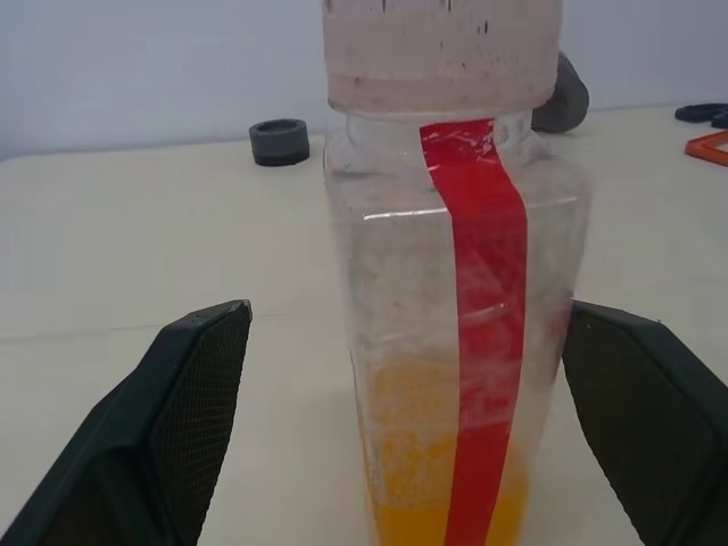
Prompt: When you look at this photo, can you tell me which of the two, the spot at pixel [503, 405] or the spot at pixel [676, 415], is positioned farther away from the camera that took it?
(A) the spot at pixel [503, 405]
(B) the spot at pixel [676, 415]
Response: A

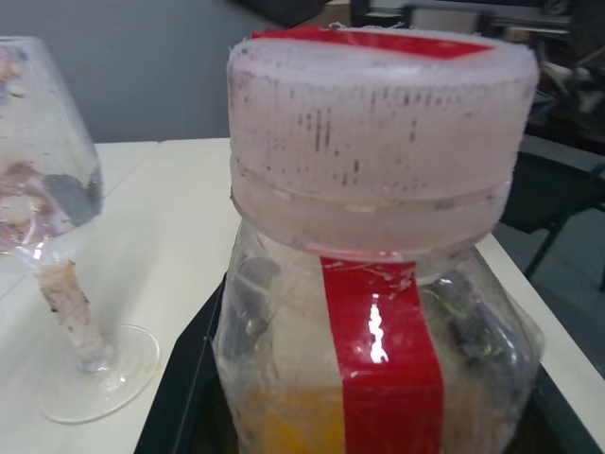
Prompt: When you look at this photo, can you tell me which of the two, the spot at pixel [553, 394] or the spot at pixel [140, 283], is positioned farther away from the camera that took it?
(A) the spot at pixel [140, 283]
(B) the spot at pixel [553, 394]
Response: A

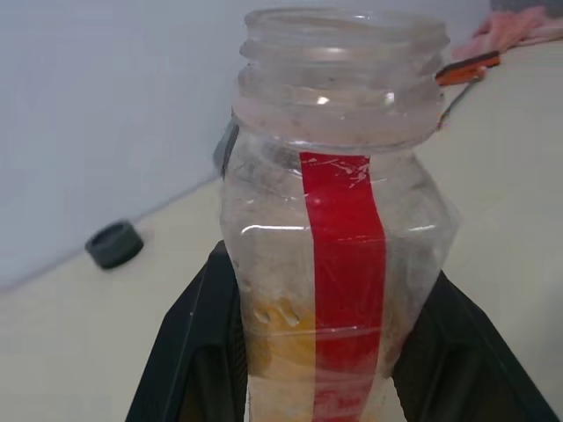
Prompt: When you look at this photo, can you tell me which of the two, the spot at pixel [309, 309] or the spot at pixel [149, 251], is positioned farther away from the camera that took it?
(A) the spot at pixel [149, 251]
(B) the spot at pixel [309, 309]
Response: A

